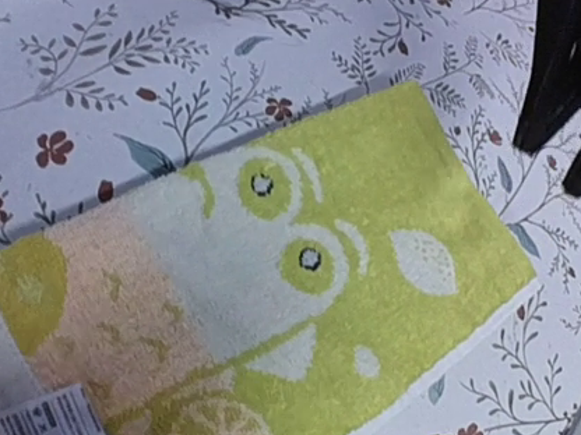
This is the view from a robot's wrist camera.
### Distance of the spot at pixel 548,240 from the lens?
It's roughly 26.6 cm from the lens.

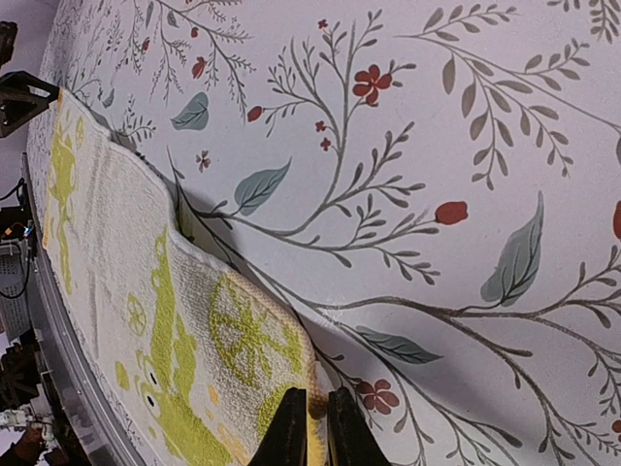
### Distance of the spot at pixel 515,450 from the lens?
It's roughly 7.8 cm from the lens.

